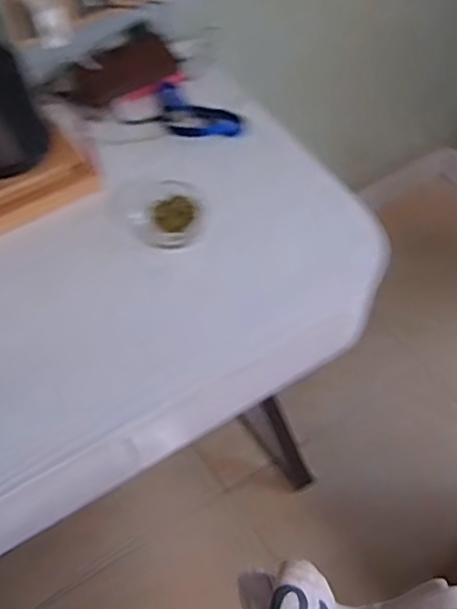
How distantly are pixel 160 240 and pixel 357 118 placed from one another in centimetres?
119.3

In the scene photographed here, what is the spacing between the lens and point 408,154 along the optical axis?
2.00 m

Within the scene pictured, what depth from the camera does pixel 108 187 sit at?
1033 millimetres

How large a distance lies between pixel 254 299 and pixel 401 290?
30.63 inches

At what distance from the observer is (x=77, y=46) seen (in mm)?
1074

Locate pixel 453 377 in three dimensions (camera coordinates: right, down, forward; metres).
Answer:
(0.552, 0.180, 1.662)

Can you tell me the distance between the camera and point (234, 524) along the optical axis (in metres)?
1.49

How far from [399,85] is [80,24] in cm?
105.6

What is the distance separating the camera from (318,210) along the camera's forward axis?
1.01m

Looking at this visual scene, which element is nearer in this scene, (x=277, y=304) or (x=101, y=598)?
(x=277, y=304)

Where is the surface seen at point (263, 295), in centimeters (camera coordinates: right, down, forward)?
(5.2, -1.2, 102.1)

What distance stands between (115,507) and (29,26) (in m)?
0.93

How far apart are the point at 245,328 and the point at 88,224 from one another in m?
0.27

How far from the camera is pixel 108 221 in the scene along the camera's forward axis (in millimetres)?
1006

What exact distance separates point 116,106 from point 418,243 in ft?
2.97

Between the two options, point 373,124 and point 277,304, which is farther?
point 373,124

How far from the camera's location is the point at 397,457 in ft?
5.17

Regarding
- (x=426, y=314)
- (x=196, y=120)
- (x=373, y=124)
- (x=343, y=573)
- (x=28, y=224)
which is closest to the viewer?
(x=28, y=224)

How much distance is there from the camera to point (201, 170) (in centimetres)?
104.5

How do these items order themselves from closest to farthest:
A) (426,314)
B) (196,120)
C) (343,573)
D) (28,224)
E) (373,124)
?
(28,224)
(196,120)
(343,573)
(426,314)
(373,124)

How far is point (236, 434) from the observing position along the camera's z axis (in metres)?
1.57

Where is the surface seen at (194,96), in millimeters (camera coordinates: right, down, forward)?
(-54, -332, 1157)

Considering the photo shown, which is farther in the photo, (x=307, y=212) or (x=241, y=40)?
(x=241, y=40)
